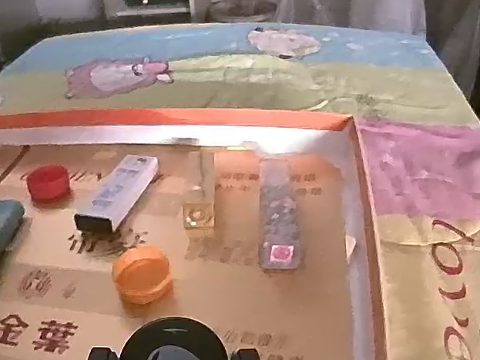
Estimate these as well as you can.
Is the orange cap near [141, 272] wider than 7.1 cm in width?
No.
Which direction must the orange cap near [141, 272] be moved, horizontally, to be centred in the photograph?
Right.
